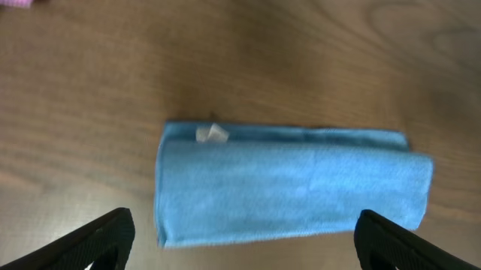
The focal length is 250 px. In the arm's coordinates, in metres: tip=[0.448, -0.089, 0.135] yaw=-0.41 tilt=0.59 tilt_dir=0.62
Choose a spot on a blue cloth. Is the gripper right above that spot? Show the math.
Blue cloth: at (286, 182)
Going straight down, the gripper lands at: (196, 180)
Offset right in the image ~ 0.087 m
Offset up in the image ~ -0.006 m
Image right, in the arm's axes = (cos(yaw), sin(yaw)) = (cos(-0.41), sin(-0.41)) = (0.917, -0.399)
Image up, in the arm's axes = (-sin(yaw), cos(yaw)) = (0.399, 0.917)
Move = offset right * image right + offset up * image up = 0.087 * (0.917, -0.399) + (-0.006) * (0.399, 0.917) = (0.077, -0.040) m
Goal = tip + move = (0.448, -0.089) + (0.077, -0.040) = (0.525, -0.129) m
Distance to move = sqrt(0.077**2 + (-0.040)**2) = 0.087 m
Lined up (within 0.02 m)? 0.087 >= 0.02, so no
